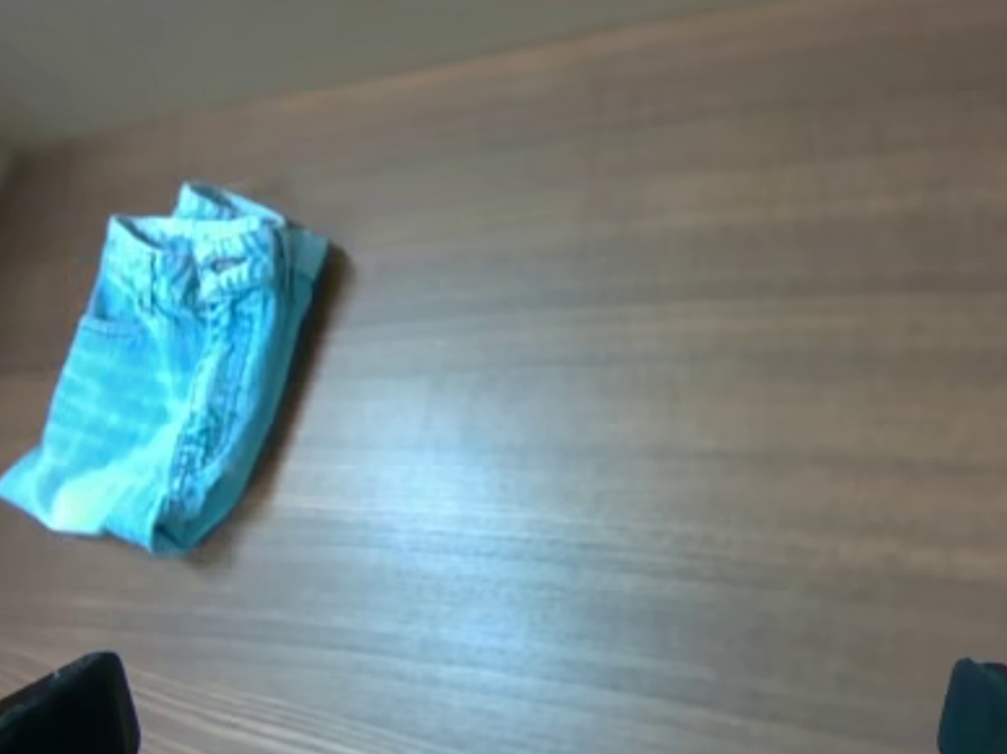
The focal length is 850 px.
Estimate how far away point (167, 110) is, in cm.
81.7
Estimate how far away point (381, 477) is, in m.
0.558
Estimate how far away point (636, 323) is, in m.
0.523
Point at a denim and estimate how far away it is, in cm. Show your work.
Location: (134, 471)
Opposite edges: (100, 533), (244, 198)
Apparent size = √((244 − 100)² + (533 − 198)²) = 365 px
Physical size ≈ 26.6 cm
Depth = focal length × physical size ÷ apparent size = 850 × 26.6 ÷ 365 = 61.9 cm
